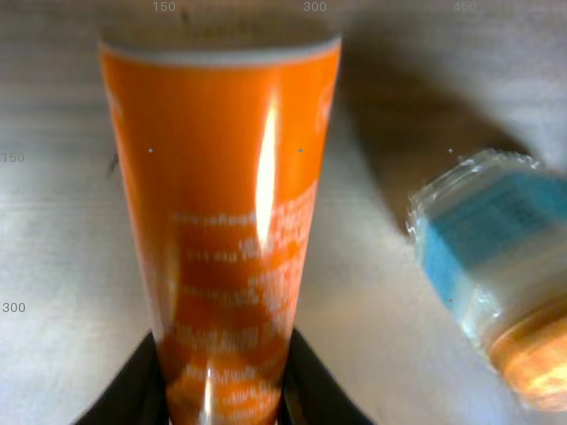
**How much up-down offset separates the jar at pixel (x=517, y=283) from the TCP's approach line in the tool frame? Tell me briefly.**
Looks like 0.9 inches up.

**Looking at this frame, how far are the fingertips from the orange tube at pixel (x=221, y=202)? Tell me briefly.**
2.2 inches.

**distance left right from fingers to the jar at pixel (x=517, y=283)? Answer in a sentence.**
It comes to 2.5 inches right.

